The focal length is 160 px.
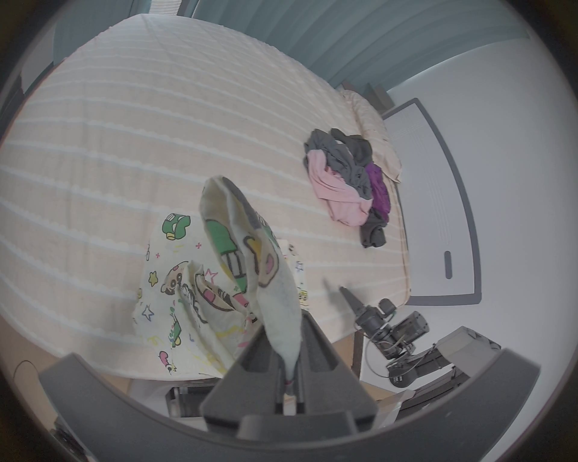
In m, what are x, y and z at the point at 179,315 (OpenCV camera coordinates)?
(-0.171, 0.132, 0.195)

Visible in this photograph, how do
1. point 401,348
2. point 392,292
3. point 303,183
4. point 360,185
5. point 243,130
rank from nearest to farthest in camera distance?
point 401,348, point 243,130, point 303,183, point 360,185, point 392,292

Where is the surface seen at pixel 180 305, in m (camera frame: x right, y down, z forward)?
(-0.168, 0.116, 0.199)

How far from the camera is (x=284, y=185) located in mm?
401

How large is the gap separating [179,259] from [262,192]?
228 mm

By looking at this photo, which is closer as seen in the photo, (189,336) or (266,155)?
(189,336)

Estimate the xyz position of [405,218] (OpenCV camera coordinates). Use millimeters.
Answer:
(763, -81, 876)

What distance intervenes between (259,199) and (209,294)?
225 mm

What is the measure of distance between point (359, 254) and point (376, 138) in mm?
687

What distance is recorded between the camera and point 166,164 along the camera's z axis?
24.4 centimetres

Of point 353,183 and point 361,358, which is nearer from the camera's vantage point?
point 353,183

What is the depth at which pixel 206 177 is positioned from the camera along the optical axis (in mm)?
289

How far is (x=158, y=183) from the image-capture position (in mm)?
233

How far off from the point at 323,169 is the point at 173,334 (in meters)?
0.518

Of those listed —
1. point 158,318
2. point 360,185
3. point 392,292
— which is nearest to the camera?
point 158,318

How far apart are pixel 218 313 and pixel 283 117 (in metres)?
0.579

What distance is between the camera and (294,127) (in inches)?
18.90

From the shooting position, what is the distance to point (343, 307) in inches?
17.61

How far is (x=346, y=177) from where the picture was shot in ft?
1.596

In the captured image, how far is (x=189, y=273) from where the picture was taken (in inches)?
8.82

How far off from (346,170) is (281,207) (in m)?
0.269

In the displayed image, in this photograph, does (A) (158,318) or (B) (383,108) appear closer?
(A) (158,318)

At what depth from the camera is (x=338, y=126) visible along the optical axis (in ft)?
2.180
